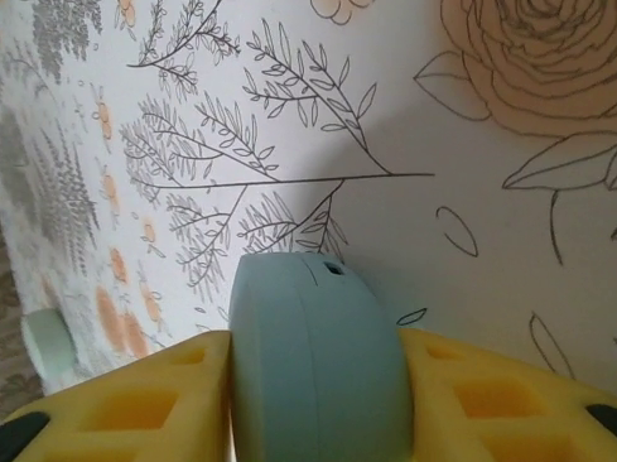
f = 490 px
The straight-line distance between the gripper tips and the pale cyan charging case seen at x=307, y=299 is 1.6 centimeters.
